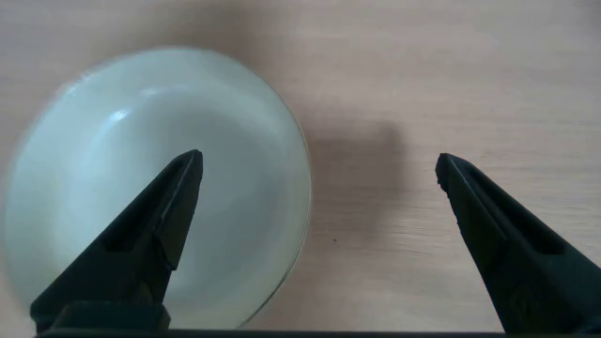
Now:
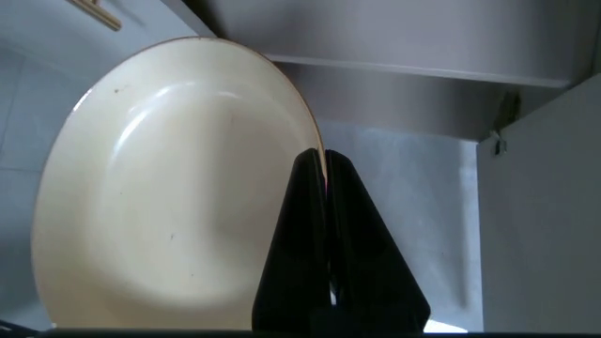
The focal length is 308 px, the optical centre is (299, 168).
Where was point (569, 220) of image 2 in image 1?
out of view
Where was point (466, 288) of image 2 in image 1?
out of view
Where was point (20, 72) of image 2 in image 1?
out of view
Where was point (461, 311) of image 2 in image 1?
out of view
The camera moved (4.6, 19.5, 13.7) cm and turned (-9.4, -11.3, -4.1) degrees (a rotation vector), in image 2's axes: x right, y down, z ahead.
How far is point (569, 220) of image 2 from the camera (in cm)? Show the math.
Same point in image 1: out of view, so can't triangulate
Depth ≈ 28.0 cm
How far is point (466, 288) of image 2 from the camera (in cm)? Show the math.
Same point in image 1: out of view, so can't triangulate
Depth ≈ 64.1 cm
